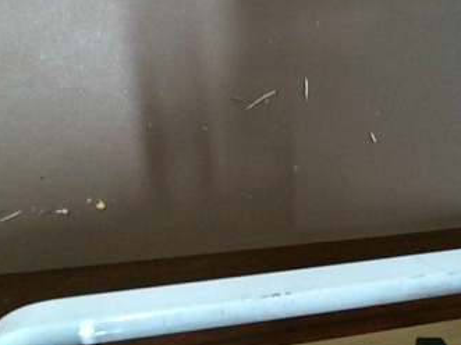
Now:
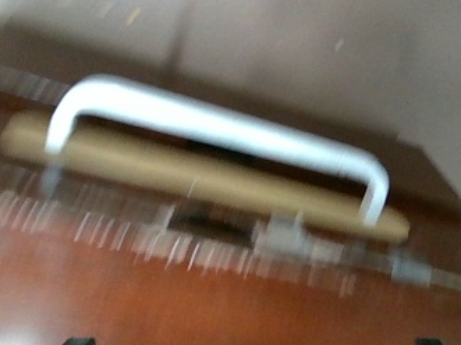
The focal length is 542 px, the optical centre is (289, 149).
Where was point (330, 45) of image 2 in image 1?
[365, 142]
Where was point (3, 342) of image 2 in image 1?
out of view
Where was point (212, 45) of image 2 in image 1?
[215, 200]
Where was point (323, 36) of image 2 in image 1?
[353, 135]
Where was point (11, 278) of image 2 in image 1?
out of view
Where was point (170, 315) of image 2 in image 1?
out of view
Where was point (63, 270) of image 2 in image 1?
out of view
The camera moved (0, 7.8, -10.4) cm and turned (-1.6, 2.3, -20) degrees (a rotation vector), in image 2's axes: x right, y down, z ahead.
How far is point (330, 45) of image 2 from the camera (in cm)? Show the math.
Match in image 1: (365, 142)
Lens distortion: small
Without the rotation = (365, 142) rotated by (1.6, -2.3, 20) degrees = (344, 150)
Disparity in y = 150 - 45 = 105 px
Pixels from centre = 150 - 149 = 1 px
Depth = (focal length · move down - pixels from centre · move ahead) / disparity = (542 · 7.8 - 1 · (-10.4)) / 105 = (4227.6 - (-10.4)) / 105 = 4238 / 105 = 40.4 cm
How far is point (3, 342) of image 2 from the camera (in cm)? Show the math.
Match in image 1: out of view, so can't triangulate
Estimated depth ≈ 22.4 cm
